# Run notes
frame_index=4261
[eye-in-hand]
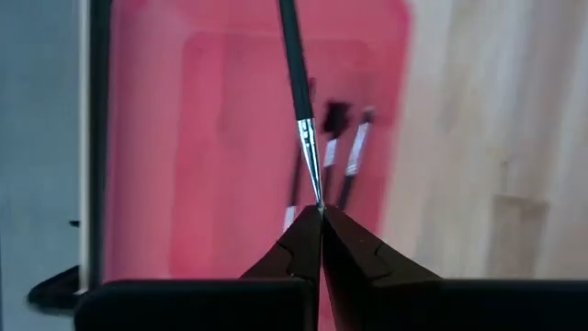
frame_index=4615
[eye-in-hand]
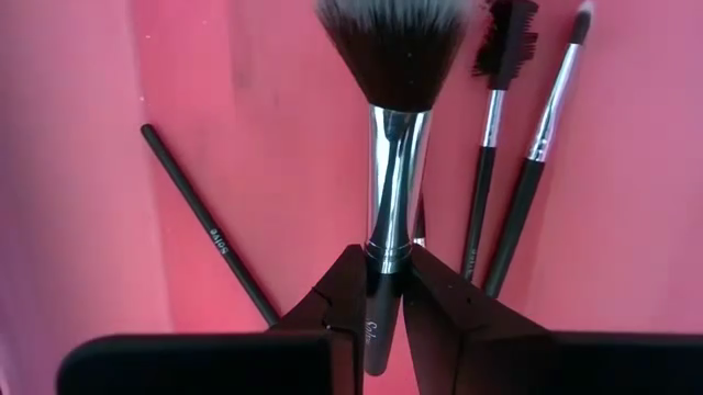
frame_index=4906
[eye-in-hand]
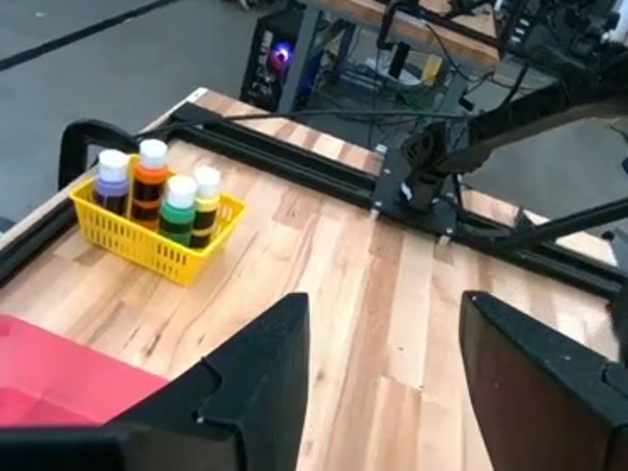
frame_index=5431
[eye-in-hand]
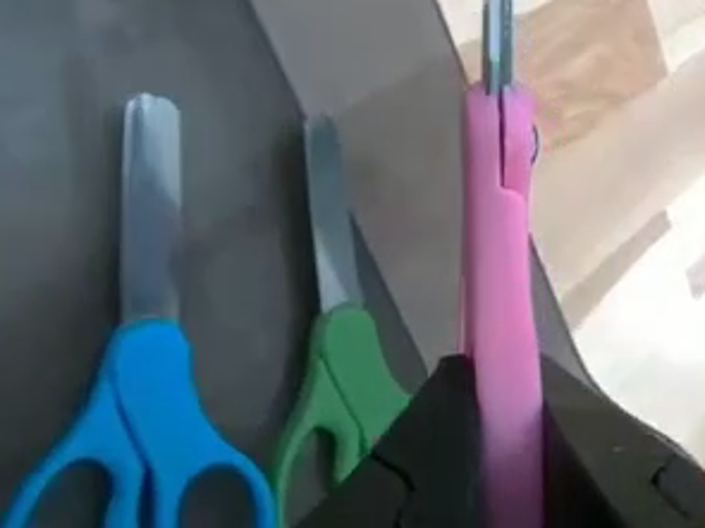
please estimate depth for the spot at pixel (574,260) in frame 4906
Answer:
81.2cm
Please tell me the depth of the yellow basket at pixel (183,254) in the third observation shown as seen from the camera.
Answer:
54.3cm
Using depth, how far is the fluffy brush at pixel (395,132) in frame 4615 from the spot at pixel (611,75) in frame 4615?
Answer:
10.5cm
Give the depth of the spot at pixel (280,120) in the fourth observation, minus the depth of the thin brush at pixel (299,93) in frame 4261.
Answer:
10.3cm
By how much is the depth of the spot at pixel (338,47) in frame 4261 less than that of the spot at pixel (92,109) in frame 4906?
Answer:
224.9cm
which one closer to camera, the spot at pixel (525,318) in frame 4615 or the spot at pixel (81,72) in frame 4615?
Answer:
The spot at pixel (525,318) in frame 4615
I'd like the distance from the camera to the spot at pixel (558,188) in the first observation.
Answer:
21.7cm
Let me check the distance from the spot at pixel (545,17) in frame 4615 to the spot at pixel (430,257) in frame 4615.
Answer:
9.6cm
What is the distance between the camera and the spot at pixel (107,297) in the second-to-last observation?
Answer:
53.8cm
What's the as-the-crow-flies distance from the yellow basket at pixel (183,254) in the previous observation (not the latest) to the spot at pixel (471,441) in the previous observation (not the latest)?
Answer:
33.0cm
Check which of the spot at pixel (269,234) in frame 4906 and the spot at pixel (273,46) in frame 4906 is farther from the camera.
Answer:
The spot at pixel (273,46) in frame 4906
